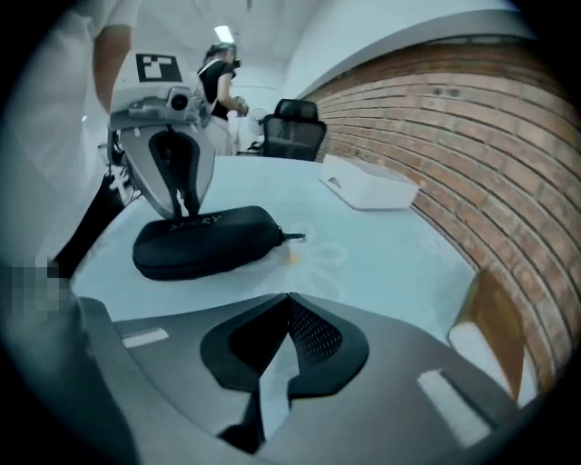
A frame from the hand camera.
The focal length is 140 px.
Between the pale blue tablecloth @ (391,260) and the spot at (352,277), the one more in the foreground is the spot at (352,277).
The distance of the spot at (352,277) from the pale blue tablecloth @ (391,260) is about 8.6 cm.
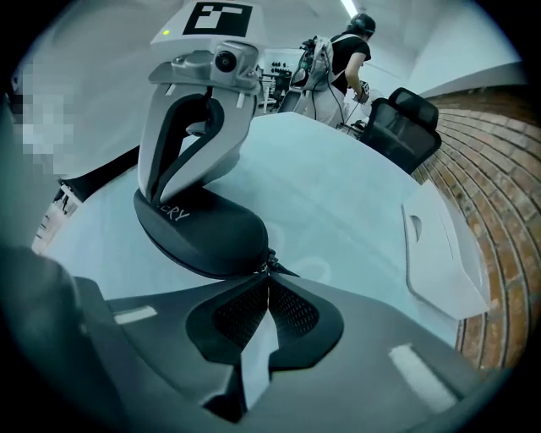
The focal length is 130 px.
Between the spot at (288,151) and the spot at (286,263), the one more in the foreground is the spot at (286,263).
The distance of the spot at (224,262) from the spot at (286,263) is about 7.0 cm.
